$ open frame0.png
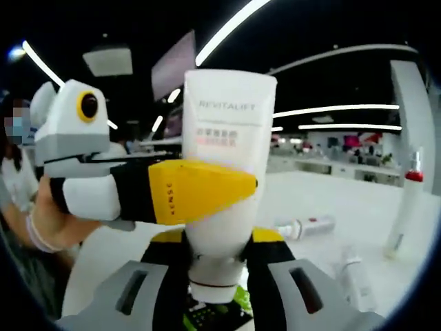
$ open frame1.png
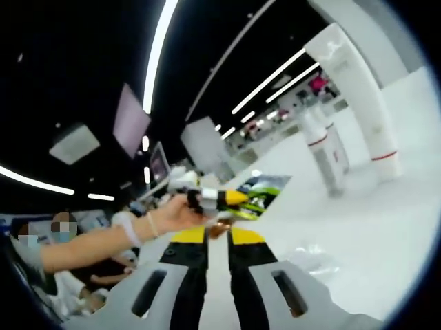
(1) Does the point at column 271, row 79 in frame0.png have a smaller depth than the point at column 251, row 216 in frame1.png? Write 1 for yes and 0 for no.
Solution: 1
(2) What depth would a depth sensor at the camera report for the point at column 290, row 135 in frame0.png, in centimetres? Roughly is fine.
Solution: about 482 centimeters
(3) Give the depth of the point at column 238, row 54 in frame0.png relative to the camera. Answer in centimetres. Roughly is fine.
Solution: about 241 centimeters
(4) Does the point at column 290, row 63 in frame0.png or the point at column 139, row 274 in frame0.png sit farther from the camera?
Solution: the point at column 290, row 63 in frame0.png
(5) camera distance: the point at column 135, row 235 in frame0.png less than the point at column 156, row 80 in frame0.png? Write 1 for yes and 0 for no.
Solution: 1
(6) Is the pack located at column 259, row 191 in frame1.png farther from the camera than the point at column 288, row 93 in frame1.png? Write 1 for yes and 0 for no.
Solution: 0
